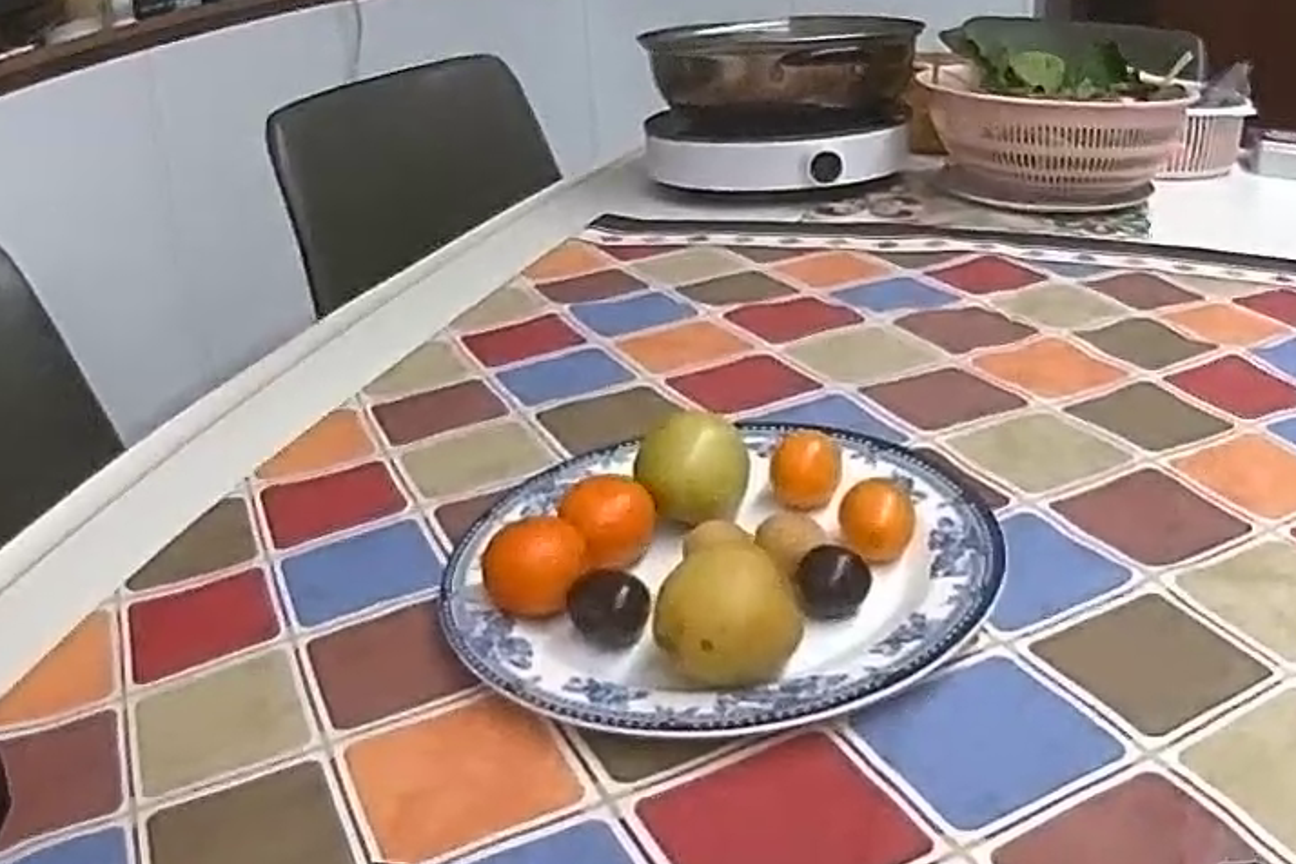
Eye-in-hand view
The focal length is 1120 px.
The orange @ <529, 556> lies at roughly 401 mm from the camera.
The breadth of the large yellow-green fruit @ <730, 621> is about 46 mm.
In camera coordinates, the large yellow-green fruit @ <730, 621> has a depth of 358 mm.
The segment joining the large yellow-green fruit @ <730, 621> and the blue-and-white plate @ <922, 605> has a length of 83 mm.
